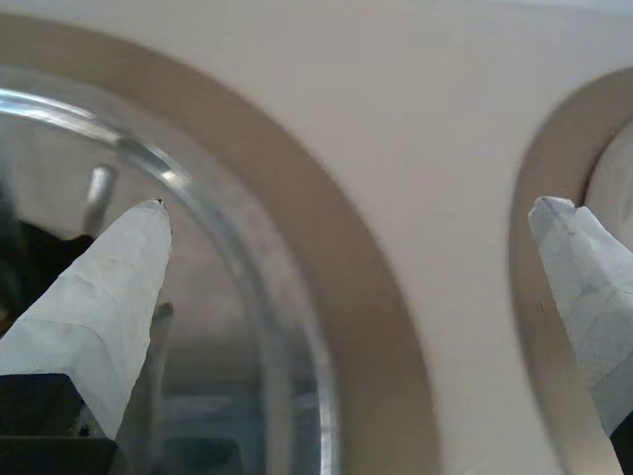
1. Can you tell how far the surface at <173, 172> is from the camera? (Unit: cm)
17.2 centimeters
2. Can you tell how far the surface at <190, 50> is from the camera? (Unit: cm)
20.6 centimeters
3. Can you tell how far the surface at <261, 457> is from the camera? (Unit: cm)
14.0 centimeters
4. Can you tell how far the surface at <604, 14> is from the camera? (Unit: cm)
27.3 centimeters
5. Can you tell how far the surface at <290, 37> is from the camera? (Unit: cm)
22.1 centimeters
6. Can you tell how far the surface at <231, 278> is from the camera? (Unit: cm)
16.1 centimeters
